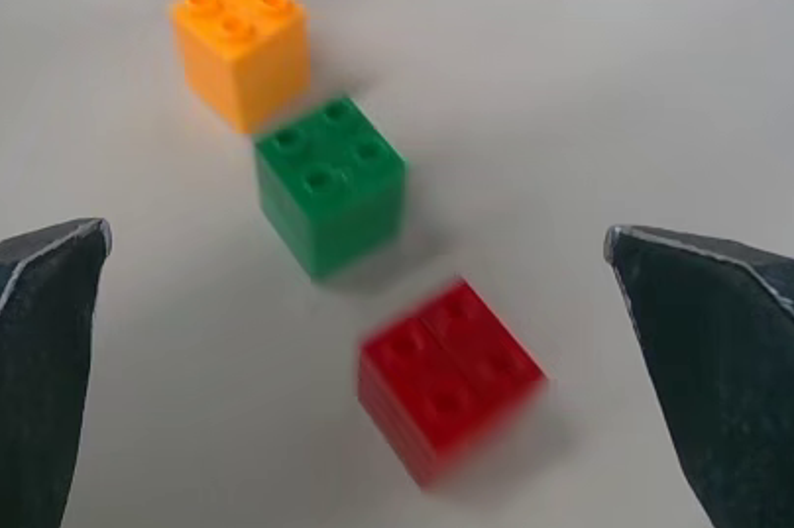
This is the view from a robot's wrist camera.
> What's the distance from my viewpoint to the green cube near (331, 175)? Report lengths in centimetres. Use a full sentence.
From where the picture was taken, the green cube near (331, 175) is about 20.4 centimetres away.
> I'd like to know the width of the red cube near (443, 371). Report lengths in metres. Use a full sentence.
The estimated width of the red cube near (443, 371) is 0.039 metres.
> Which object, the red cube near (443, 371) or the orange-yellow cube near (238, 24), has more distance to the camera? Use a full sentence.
Of the red cube near (443, 371) and the orange-yellow cube near (238, 24), the one with the larger depth is the orange-yellow cube.
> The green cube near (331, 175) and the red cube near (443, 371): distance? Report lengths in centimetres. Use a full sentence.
The straight-line distance between the green cube near (331, 175) and the red cube near (443, 371) is 5.8 centimetres.
